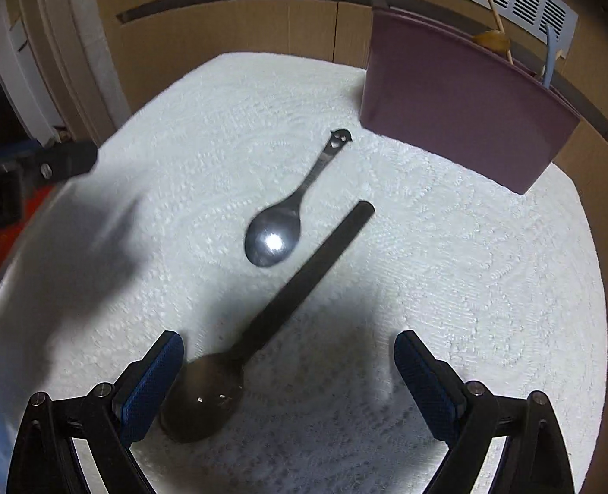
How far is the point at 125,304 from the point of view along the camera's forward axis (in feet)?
0.355

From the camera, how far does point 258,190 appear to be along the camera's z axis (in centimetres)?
14.7

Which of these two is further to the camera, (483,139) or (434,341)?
(483,139)

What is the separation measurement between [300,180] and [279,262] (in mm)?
55

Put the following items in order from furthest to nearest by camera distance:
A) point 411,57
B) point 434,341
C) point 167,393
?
point 411,57 > point 434,341 > point 167,393

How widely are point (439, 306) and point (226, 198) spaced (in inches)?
4.95

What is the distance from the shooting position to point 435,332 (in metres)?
0.108

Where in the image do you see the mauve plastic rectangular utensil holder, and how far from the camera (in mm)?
(459, 110), 164 mm

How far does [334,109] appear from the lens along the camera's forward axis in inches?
7.87

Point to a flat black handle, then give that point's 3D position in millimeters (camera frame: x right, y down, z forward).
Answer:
(291, 300), at (-6, 23, 114)

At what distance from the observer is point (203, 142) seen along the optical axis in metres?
0.173

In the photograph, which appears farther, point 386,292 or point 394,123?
point 394,123

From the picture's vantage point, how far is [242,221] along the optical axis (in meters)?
0.135

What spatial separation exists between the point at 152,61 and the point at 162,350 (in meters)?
0.553

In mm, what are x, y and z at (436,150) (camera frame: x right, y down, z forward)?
(113, -82, 194)

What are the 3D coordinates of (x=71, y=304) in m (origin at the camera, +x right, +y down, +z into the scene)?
(-0.130, 0.031, 0.104)

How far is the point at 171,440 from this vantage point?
78mm

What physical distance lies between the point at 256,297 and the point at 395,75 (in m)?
0.183

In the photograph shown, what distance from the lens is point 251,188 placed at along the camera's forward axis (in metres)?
0.148
